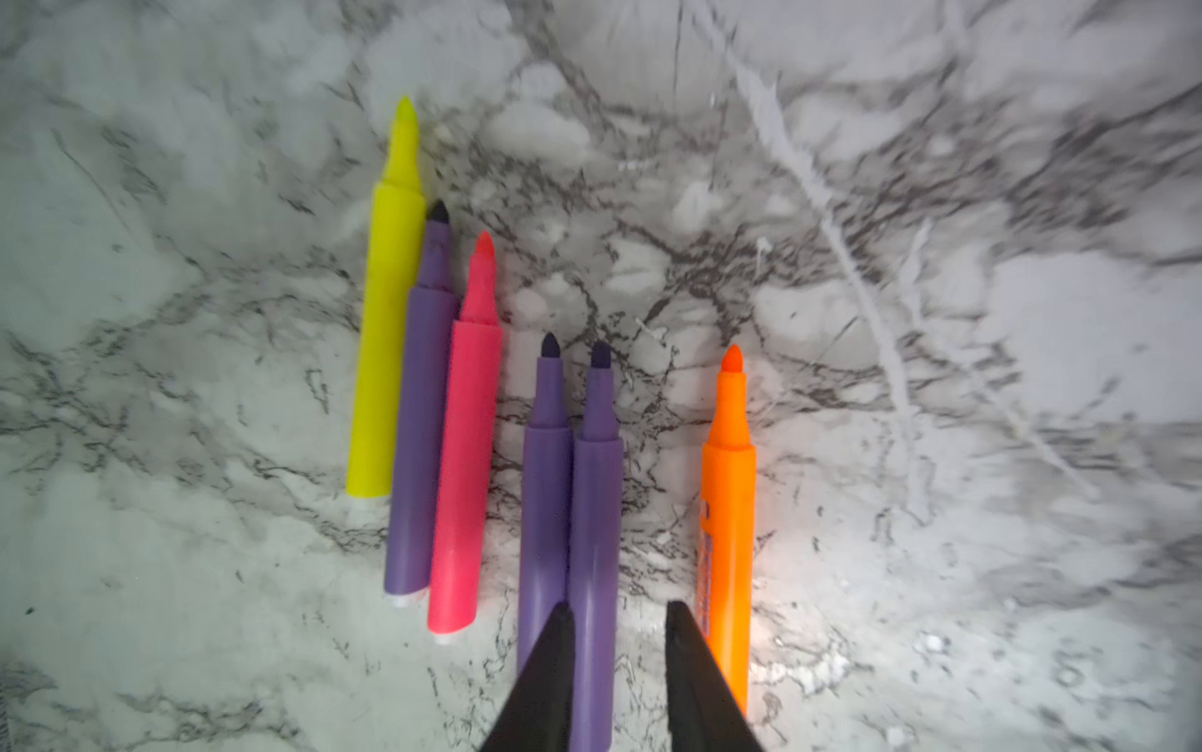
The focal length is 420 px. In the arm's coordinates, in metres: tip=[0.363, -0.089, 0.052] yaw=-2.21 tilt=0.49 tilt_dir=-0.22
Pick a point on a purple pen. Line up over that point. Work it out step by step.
Purple pen: pixel (598, 445)
Going straight down, the gripper lands at: (641, 547)
Offset right in the image: about -0.009 m
Offset up in the image: about 0.033 m
Image right, in the arm's axes = (cos(yaw), sin(yaw)) = (cos(-2.21), sin(-2.21)) = (-0.597, -0.803)
Image up, in the arm's axes = (-sin(yaw), cos(yaw)) = (0.803, -0.597)
Move = offset right * image right + offset up * image up = -0.009 * (-0.597, -0.803) + 0.033 * (0.803, -0.597) = (0.032, -0.012) m
New position = tip + move = (0.363, -0.089) + (0.032, -0.012) = (0.395, -0.101) m
Distance to move = sqrt(0.032^2 + (-0.012)^2) = 0.034 m
Already lined up (within 0.02 m)? 0.034 >= 0.02, so no
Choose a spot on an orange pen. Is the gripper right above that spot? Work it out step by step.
Orange pen: pixel (728, 455)
Going straight down, the gripper lands at: (641, 547)
Offset right in the image: about 0.026 m
Offset up in the image: about 0.032 m
Image right, in the arm's axes = (cos(yaw), sin(yaw)) = (cos(-2.21), sin(-2.21)) = (-0.597, -0.803)
Image up, in the arm's axes = (-sin(yaw), cos(yaw)) = (0.803, -0.597)
Move = offset right * image right + offset up * image up = 0.026 * (-0.597, -0.803) + 0.032 * (0.803, -0.597) = (0.010, -0.040) m
New position = tip + move = (0.363, -0.089) + (0.010, -0.040) = (0.373, -0.129) m
Distance to move = sqrt(0.010^2 + (-0.040)^2) = 0.041 m
Lined up (within 0.02 m)? 0.041 >= 0.02, so no
